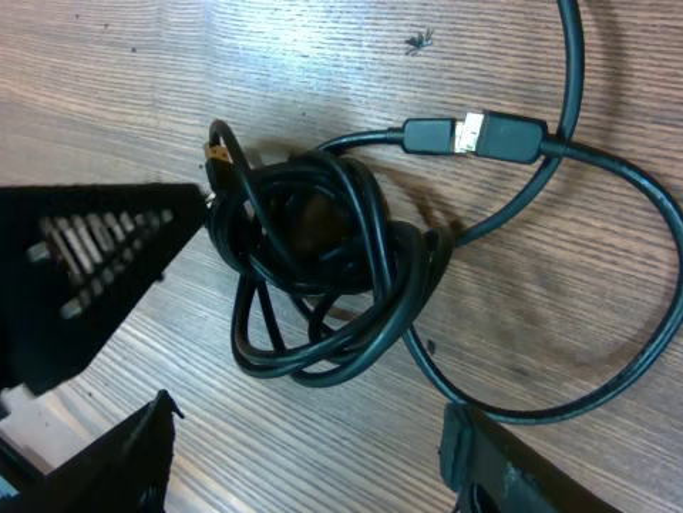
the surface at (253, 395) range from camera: 27.9 cm
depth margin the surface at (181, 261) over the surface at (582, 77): 12.1 cm
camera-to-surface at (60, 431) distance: 40.1 cm
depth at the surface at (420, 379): 22.5 cm
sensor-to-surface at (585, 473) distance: 19.9 cm
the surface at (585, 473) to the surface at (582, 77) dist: 15.8 cm
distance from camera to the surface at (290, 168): 19.6 cm
